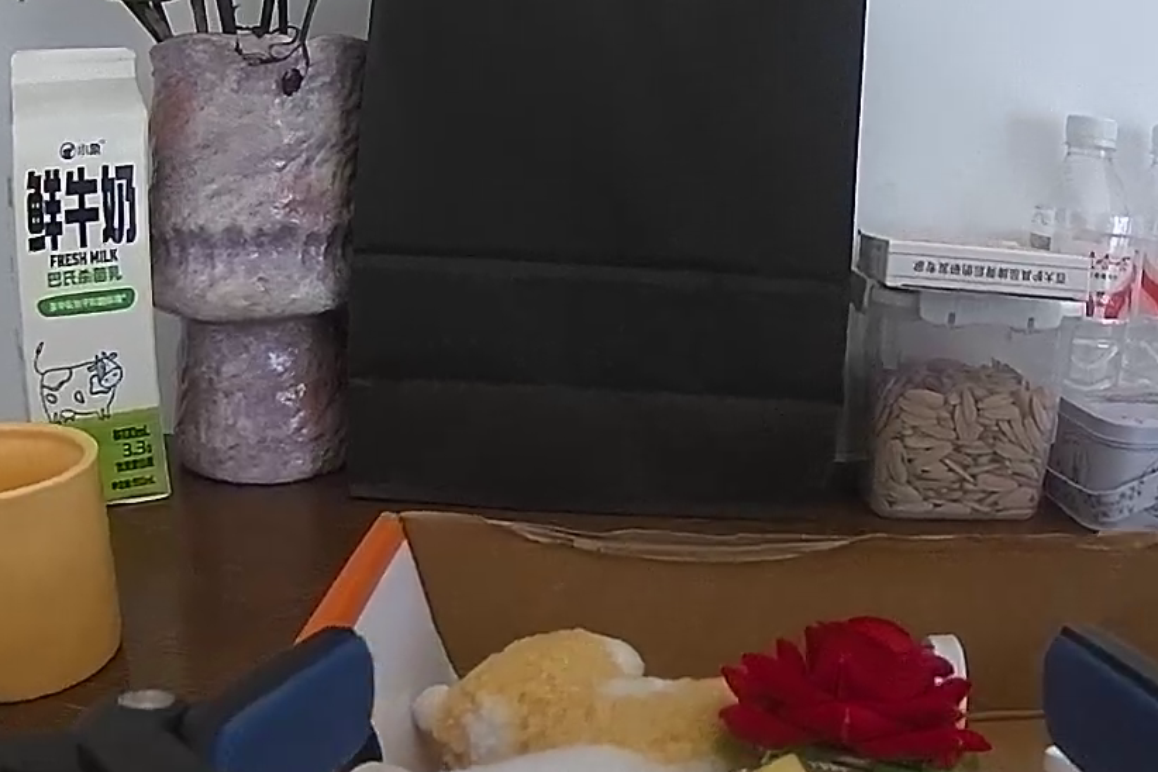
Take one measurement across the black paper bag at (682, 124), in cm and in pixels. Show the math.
Real size ≈ 24.8 cm
Endpoints: (364, 107), (856, 134)
Size in the image = √((856 - 364)² + (134 - 107)²) = 493 px
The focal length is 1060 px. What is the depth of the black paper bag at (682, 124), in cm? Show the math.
Depth = focal length · real size / size in the image = 1060 · 24.8 / 493 = 53.3 cm
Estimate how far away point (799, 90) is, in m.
0.507
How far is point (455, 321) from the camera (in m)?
0.524
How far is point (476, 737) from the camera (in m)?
0.254
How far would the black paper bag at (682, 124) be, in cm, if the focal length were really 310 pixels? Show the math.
Depth = focal length · real size / size in the image = 310 · 24.8 / 493 = 15.6 cm
